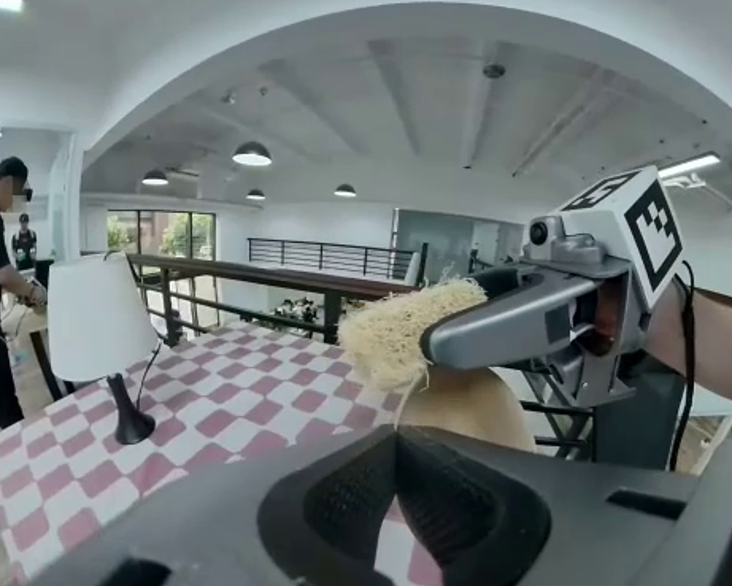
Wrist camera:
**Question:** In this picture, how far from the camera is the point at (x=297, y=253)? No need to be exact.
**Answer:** The point at (x=297, y=253) sits about 7.8 m away.

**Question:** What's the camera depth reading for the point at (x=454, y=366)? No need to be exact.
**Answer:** That's 0.1 m.

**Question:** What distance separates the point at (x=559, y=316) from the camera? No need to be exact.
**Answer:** Depth: 0.1 m.

